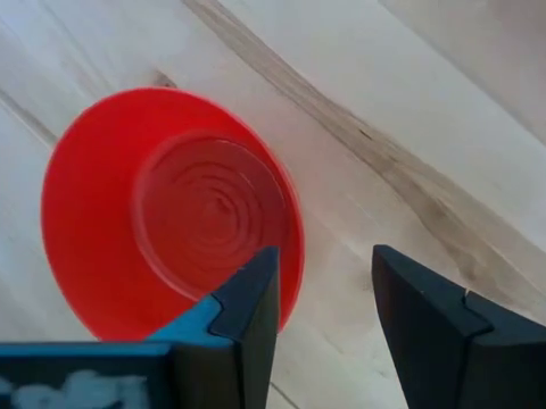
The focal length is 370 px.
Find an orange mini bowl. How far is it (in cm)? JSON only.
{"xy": [168, 198], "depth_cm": 19.5}
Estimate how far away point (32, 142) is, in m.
0.217
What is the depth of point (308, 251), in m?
0.183
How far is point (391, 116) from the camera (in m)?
0.163
